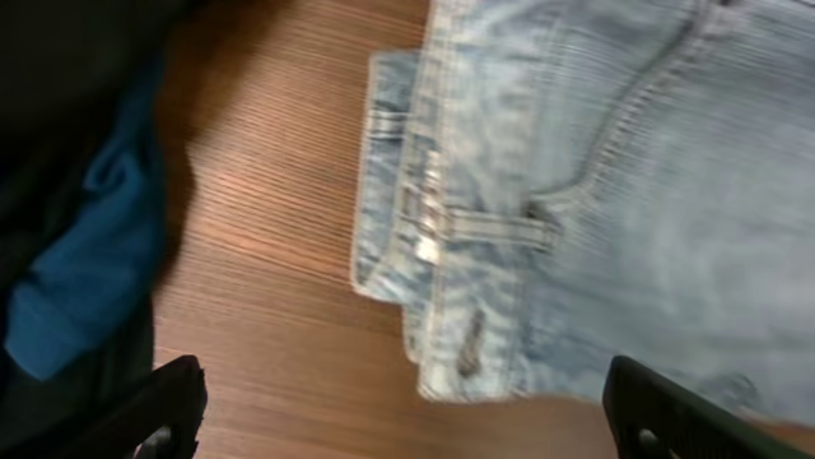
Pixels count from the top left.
sideways move to the royal-blue garment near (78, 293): 14.1 cm to the left
fingertip plane to the royal-blue garment: 7.4 cm
